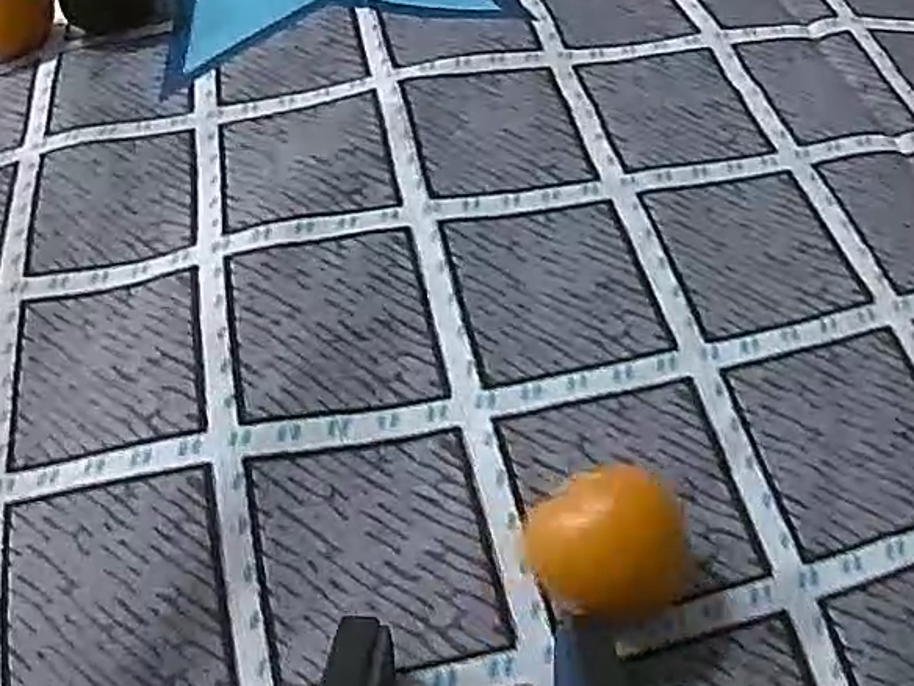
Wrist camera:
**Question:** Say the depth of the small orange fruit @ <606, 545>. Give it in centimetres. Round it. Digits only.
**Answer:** 12

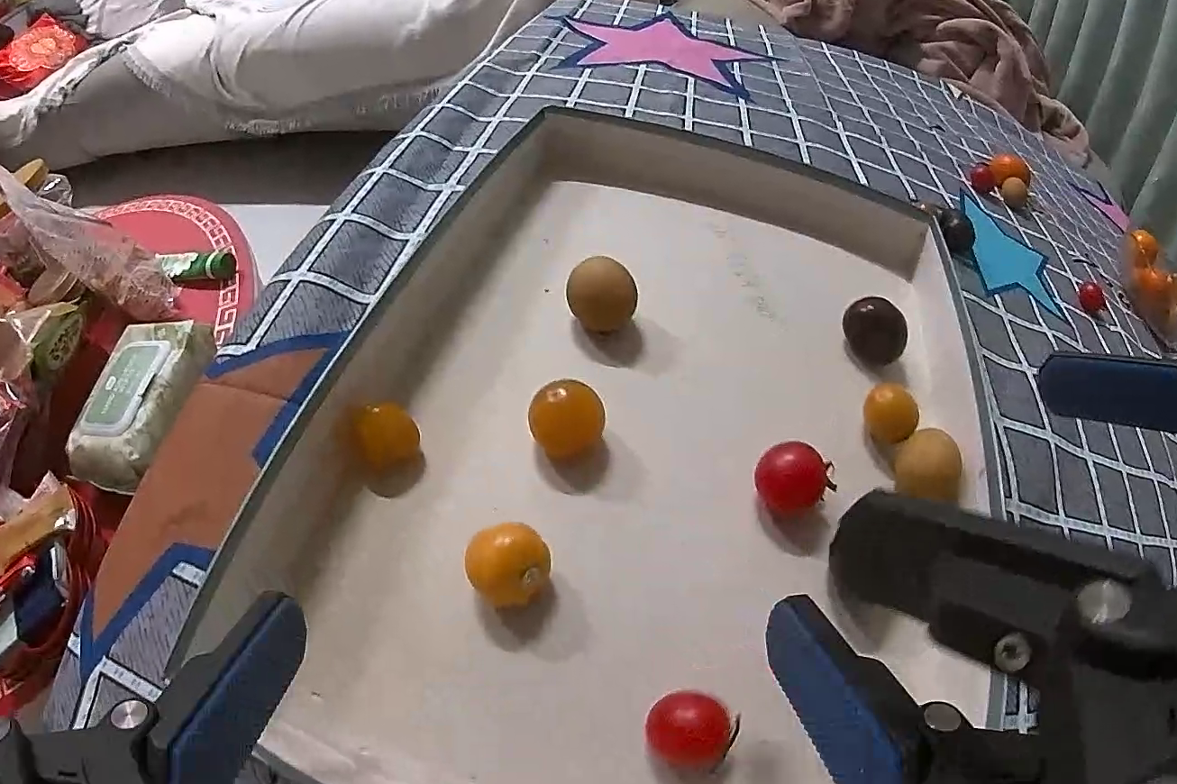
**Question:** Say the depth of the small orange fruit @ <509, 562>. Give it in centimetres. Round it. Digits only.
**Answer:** 14

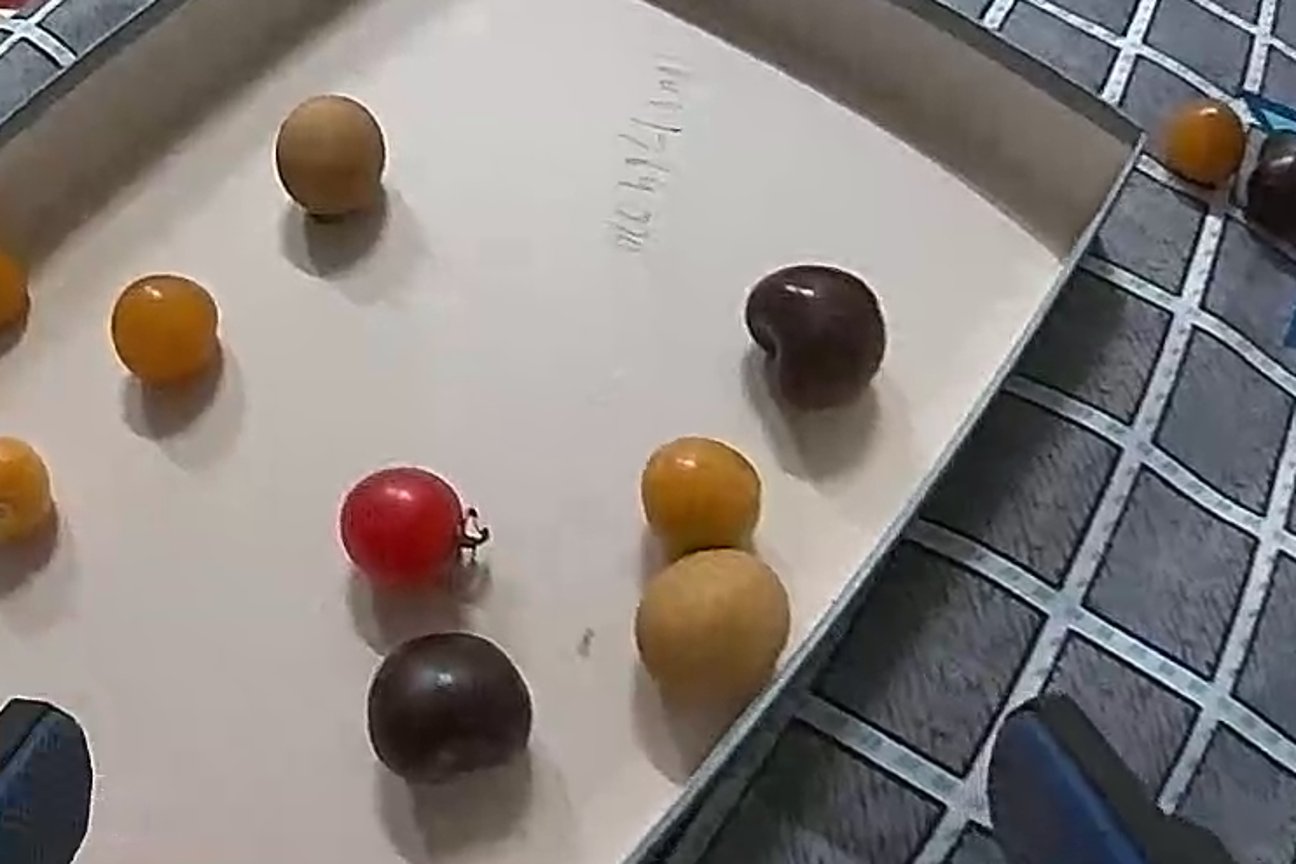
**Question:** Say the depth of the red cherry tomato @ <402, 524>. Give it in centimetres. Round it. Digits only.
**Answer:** 19

